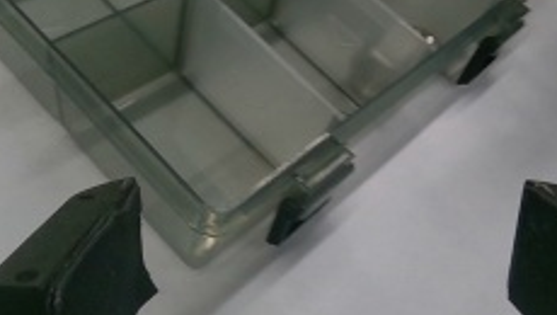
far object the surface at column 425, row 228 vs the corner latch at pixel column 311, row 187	the surface at column 425, row 228
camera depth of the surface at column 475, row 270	18.3 cm
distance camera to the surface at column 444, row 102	22.6 cm
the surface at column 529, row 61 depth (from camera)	25.6 cm
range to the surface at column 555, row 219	7.6 cm
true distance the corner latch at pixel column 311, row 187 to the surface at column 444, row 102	10.5 cm
